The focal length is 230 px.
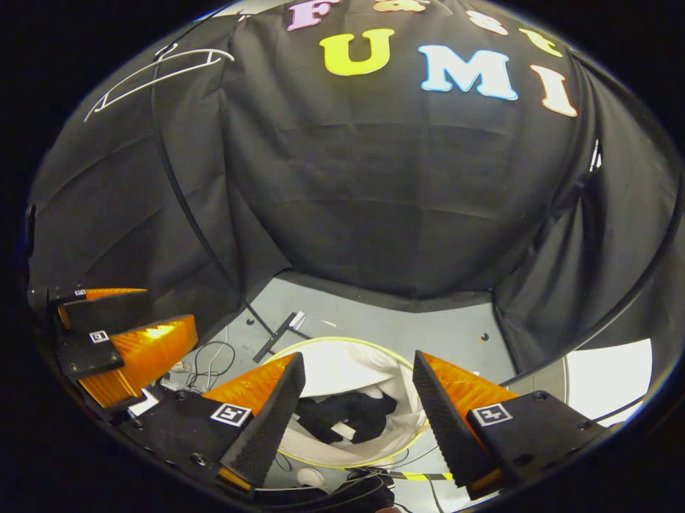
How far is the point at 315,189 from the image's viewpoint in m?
0.858

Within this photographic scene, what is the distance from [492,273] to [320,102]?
3.798 ft

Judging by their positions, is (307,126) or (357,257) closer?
(307,126)

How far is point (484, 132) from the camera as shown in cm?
56.7

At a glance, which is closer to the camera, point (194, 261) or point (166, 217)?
point (166, 217)

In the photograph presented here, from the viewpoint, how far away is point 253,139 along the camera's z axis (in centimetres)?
75.8

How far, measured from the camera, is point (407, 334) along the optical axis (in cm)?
94.1

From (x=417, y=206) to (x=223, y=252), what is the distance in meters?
0.810

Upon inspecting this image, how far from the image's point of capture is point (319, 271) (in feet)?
3.709

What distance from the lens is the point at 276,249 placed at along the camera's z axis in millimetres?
1120

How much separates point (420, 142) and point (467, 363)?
1031mm

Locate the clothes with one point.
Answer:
(347,416)

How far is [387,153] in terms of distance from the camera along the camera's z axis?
0.713 meters

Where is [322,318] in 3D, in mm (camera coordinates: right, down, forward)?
(-93, 321, 1018)

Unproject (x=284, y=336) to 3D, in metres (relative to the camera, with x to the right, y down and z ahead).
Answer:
(-0.260, 0.395, 0.925)

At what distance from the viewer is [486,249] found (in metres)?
0.861

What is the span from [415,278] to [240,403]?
101.4cm

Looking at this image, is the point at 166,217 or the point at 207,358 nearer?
the point at 166,217
